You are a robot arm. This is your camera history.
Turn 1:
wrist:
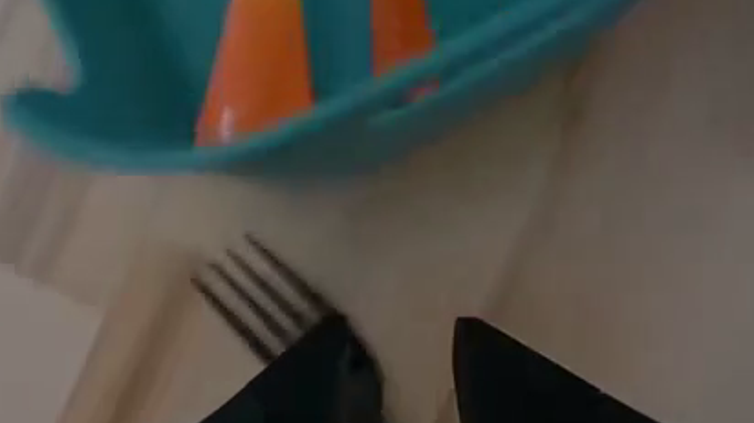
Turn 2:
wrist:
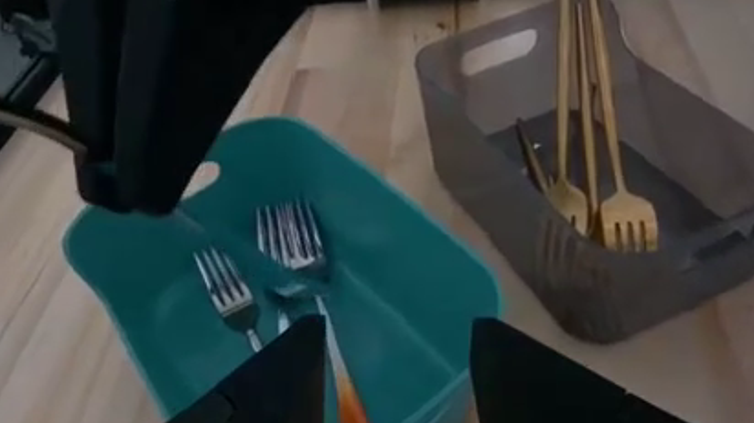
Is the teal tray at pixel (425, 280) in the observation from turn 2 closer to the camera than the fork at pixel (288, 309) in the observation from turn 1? No.
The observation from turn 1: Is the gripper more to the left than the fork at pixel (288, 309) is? No.
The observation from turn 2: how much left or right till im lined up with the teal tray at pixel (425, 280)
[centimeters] Right by 2.4 cm.
